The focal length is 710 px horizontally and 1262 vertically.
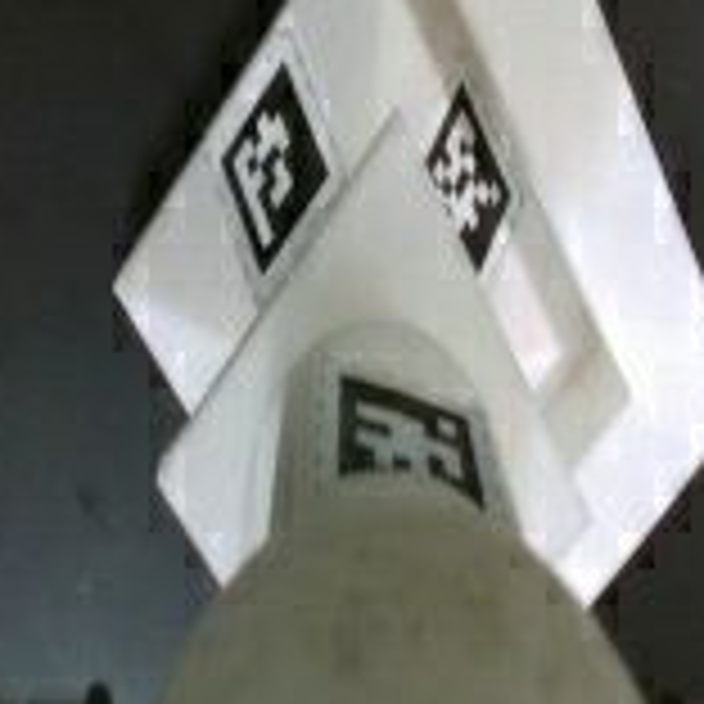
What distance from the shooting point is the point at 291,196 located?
16.1 cm

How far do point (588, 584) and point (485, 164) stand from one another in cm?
6.2

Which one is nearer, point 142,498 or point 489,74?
point 489,74

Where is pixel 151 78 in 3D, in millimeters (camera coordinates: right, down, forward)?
(-49, -37, 172)

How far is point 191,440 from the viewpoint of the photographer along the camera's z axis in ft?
0.402

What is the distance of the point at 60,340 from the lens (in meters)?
0.184

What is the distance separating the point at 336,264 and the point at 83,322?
9.3cm

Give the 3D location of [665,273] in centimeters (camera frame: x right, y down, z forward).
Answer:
(6.8, -1.0, 15.7)

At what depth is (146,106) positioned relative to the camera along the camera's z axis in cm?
17.4

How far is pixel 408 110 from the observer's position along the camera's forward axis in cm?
16.2

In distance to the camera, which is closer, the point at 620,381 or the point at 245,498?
the point at 245,498

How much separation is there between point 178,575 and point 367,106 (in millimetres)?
95

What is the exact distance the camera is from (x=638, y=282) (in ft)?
0.516

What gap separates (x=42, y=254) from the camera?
0.589ft

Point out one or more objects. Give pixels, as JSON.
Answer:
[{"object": "post", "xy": [390, 629]}]

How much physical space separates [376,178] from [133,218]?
8.5 centimetres

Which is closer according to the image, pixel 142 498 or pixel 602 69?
pixel 602 69

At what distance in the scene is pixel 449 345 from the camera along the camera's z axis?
0.406 feet
